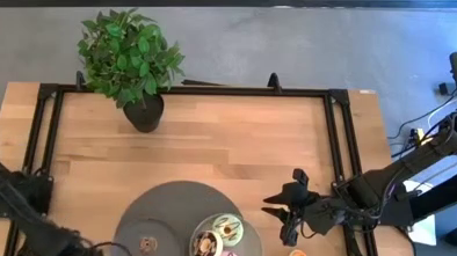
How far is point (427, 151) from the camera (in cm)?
72.4
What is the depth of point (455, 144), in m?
0.705
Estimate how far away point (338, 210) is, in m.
0.712
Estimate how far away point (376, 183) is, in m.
0.746
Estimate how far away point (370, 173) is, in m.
0.753
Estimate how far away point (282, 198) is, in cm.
81.6
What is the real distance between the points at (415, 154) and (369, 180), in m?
0.100
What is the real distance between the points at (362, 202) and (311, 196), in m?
0.110
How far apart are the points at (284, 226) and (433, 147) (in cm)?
33.3
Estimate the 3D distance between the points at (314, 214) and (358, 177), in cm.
12.3
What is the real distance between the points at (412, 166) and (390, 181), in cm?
5.0
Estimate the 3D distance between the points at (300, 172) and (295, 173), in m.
0.014
